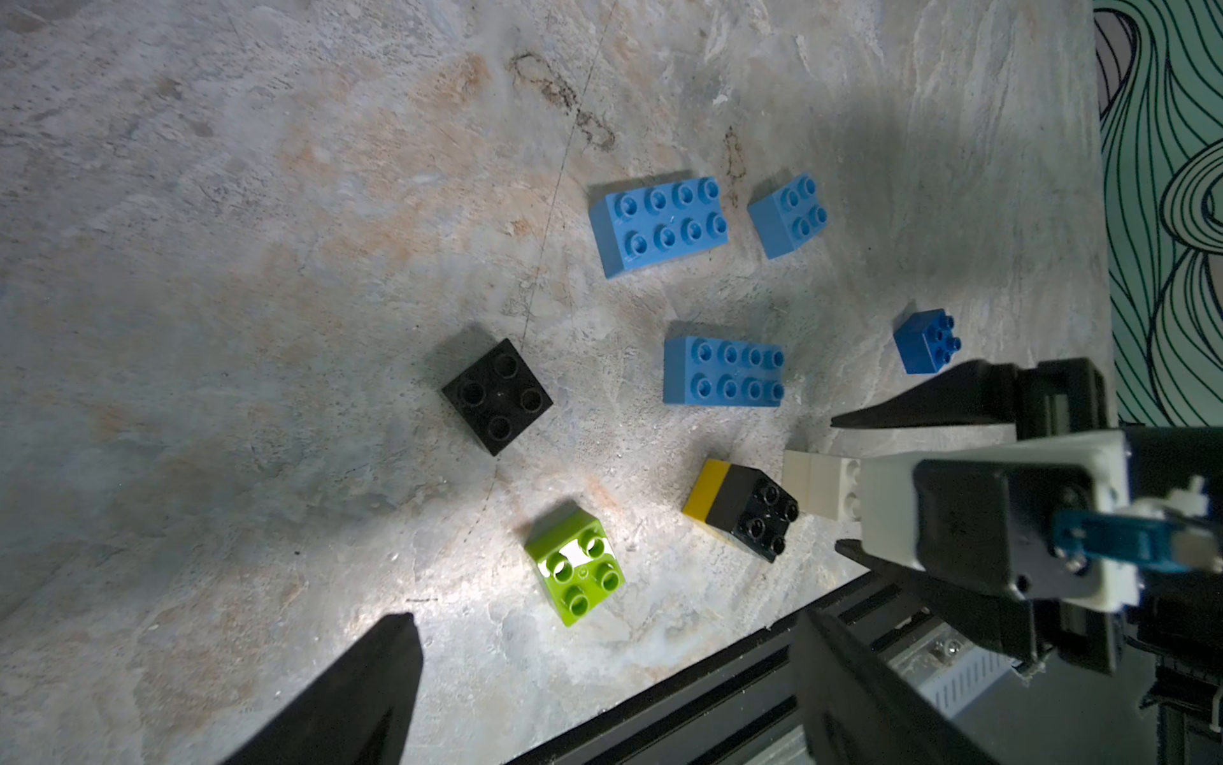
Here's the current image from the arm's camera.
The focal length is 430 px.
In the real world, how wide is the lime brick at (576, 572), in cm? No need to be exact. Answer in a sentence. The physical width of the lime brick at (576, 572) comes out to 3 centimetres.
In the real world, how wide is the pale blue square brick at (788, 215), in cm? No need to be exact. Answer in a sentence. The physical width of the pale blue square brick at (788, 215) comes out to 4 centimetres.
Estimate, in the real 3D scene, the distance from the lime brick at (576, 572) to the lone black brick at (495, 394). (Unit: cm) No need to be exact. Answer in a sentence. The straight-line distance between the lime brick at (576, 572) and the lone black brick at (495, 394) is 8 centimetres.
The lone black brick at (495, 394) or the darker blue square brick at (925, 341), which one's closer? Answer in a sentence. Between the darker blue square brick at (925, 341) and the lone black brick at (495, 394), the one more in the foreground is the lone black brick.
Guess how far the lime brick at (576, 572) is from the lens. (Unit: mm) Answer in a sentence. Seen from the camera, the lime brick at (576, 572) lies at a depth of 181 millimetres.
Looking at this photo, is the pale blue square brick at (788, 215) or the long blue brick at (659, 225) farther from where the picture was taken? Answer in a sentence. Of the pale blue square brick at (788, 215) and the long blue brick at (659, 225), the one with the larger depth is the pale blue square brick.
